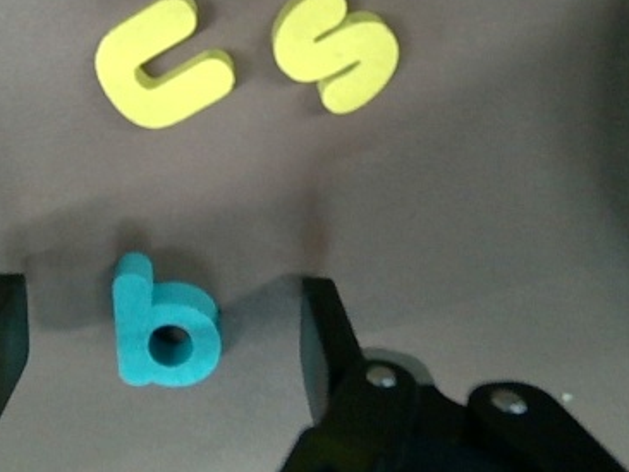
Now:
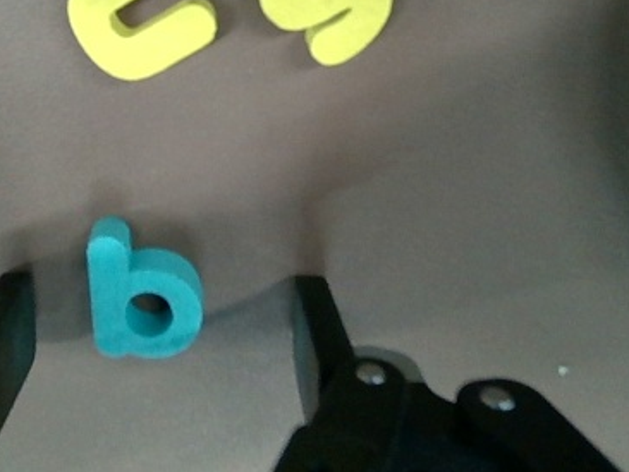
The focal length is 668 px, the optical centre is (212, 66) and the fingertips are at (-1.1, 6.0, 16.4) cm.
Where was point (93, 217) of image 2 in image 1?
[116, 249]
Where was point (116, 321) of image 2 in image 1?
[138, 351]
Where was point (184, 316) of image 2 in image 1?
[204, 348]
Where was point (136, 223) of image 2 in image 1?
[157, 255]
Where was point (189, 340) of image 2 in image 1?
[209, 369]
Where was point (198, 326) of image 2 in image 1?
[217, 357]
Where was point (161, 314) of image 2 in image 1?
[182, 345]
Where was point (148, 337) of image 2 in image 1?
[169, 366]
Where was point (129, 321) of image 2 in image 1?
[152, 352]
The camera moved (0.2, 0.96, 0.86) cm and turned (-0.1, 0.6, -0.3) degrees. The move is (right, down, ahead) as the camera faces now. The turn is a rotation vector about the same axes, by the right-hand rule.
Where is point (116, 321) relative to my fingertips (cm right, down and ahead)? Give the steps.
Match in image 1: (138, 351)
Lens distortion: small
With the camera's turn undone = (138, 351) rotated by (0.1, -0.6, 0.3) degrees = (129, 350)
Parallax in y = 350 - 321 = 29 px
Pixels from centre = 350 - 66 = 284 px
Depth = (focal length * move down - pixels from centre * move ahead) / parallax = (668 * 0.96 - 284 * 0.86) / 29 = (641.28 - 244.24) / 29 = 397.04 / 29 = 13.7 cm
Right of the camera = (x - centre x) * depth / focal length = (116 - 212) * 13.7 / 668 = -2.0 cm
Down from the camera = (y - centre y) * depth / focal length = (321 - 66) * 13.7 / 668 = 5.2 cm
From the fingertips = (right, down, depth) - fingertips = (-2.0, 5.2, 13.7) - (-1.1, 6.0, 16.4) = (-0.9, -0.8, -2.7) cm
Between the fingers? maybe
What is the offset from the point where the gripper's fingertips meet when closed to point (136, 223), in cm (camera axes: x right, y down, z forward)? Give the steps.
Match in image 1: (157, 255)
Lens distortion: small
With the camera's turn undone = (157, 255) rotated by (0.1, -0.6, 0.3) degrees = (149, 254)
Parallax in y = 254 - 223 = 31 px
Pixels from centre = 254 - 66 = 188 px
Depth = (focal length * move down - pixels from centre * move ahead) / parallax = (668 * 0.96 - 188 * 0.86) / 31 = (641.28 - 161.68) / 31 = 479.6 / 31 = 15.5 cm
Right of the camera = (x - centre x) * depth / focal length = (136 - 212) * 15.5 / 668 = -1.8 cm
Down from the camera = (y - centre y) * depth / focal length = (223 - 66) * 15.5 / 668 = 3.6 cm
From the fingertips = (right, down, depth) - fingertips = (-1.8, 3.6, 15.5) - (-1.1, 6.0, 16.4) = (-0.7, -2.4, -0.9) cm
Between the fingers? no
